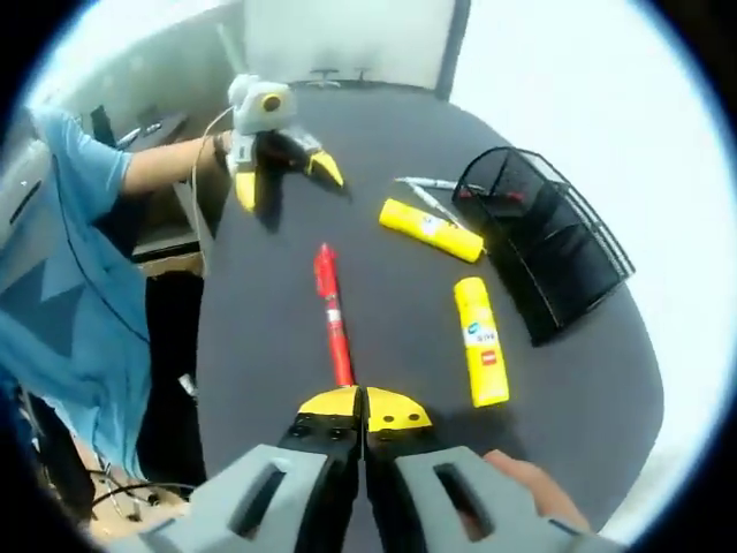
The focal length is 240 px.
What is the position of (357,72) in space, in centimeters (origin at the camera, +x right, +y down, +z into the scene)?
(-3.1, -73.2, 65.5)

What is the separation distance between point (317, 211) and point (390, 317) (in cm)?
15.2

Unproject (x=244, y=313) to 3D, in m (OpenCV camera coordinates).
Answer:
(-0.106, 0.034, 0.192)

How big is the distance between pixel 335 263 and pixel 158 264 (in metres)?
1.340

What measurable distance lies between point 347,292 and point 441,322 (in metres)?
0.088

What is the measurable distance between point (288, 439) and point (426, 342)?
0.498 ft

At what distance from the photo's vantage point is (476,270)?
0.806 feet

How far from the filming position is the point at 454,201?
0.312 metres

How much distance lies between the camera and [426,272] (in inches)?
9.35

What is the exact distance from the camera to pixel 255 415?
0.145 meters

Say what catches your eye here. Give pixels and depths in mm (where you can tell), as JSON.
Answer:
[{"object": "black mesh holder", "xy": [552, 241]}, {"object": "dark table", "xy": [265, 346], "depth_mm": 179}, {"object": "blue shirt", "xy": [57, 265]}, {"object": "red pen", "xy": [333, 313], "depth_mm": 193}]

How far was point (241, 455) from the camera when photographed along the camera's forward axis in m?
0.124

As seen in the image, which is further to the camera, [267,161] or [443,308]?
[267,161]

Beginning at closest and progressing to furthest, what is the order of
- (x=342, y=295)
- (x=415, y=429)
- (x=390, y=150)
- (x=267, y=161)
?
1. (x=415, y=429)
2. (x=342, y=295)
3. (x=267, y=161)
4. (x=390, y=150)

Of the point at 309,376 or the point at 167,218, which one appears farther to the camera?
the point at 167,218

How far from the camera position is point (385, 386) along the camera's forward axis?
0.559ft

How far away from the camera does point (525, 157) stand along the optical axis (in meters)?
0.241

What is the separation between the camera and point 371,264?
0.774ft
